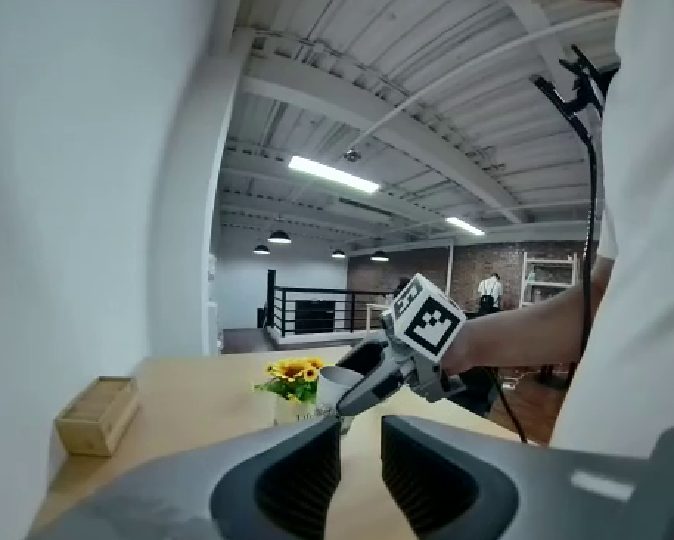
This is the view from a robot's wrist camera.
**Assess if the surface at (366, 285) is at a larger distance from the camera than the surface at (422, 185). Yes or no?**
yes

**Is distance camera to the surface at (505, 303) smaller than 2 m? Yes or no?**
no

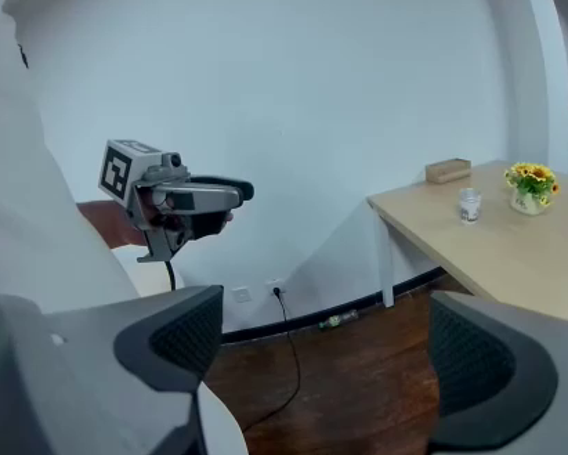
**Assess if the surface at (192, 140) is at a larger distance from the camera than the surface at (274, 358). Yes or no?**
no

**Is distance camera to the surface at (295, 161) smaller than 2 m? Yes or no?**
yes

